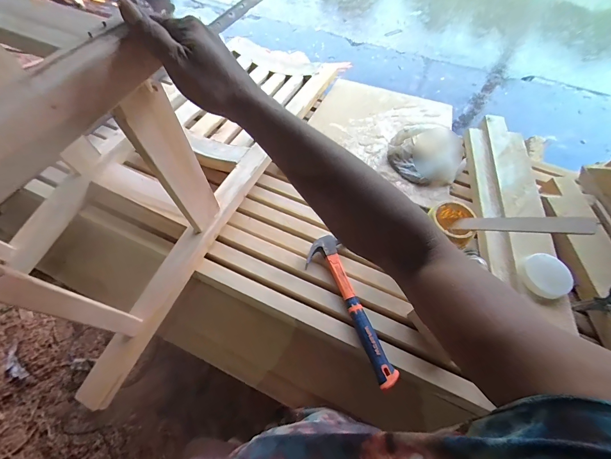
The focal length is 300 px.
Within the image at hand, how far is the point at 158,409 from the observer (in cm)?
128.1

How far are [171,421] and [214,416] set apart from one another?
17.9cm

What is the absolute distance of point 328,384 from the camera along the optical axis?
2.153ft

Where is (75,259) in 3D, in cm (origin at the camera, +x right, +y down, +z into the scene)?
(-57.5, 7.4, 74.9)

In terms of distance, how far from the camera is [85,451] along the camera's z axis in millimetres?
1206

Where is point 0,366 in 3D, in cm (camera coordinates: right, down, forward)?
(-139.9, 62.7, 137.3)

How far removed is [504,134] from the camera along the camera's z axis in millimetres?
813

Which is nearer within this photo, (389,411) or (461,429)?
(461,429)

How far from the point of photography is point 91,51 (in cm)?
28.4

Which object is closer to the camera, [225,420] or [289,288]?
[289,288]

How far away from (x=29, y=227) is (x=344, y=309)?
27.88 inches

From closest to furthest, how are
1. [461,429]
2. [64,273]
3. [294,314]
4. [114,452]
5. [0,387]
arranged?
[461,429]
[294,314]
[64,273]
[114,452]
[0,387]

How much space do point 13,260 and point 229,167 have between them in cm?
49.9

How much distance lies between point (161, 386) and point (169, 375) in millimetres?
53

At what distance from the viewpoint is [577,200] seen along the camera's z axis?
703mm

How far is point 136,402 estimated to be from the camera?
1295mm

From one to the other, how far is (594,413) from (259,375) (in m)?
0.591

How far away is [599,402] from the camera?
180 millimetres

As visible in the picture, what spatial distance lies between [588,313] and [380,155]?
0.562m

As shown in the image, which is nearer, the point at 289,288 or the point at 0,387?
the point at 289,288

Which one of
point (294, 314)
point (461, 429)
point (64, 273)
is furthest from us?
point (64, 273)

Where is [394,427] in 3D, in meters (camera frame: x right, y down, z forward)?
(0.182, 0.406, 0.615)

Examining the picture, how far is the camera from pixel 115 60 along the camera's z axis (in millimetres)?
291
